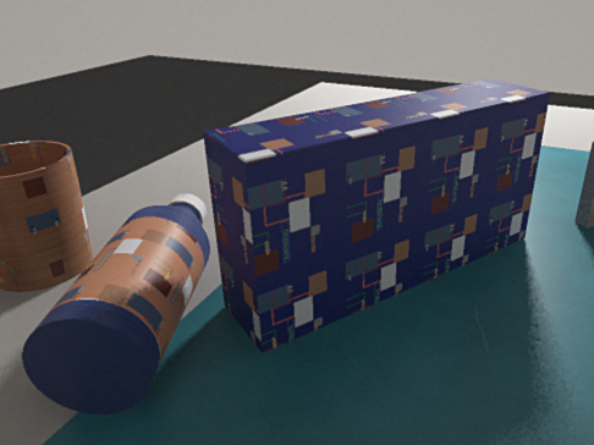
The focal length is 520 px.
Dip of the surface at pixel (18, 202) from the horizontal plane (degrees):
89
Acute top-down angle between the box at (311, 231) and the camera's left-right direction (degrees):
30
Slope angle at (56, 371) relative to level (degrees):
90
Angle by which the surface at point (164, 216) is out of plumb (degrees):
75
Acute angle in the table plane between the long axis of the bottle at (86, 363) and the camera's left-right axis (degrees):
85
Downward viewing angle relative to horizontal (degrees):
28
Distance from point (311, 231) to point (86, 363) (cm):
12.8
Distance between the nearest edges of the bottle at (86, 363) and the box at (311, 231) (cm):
1.3
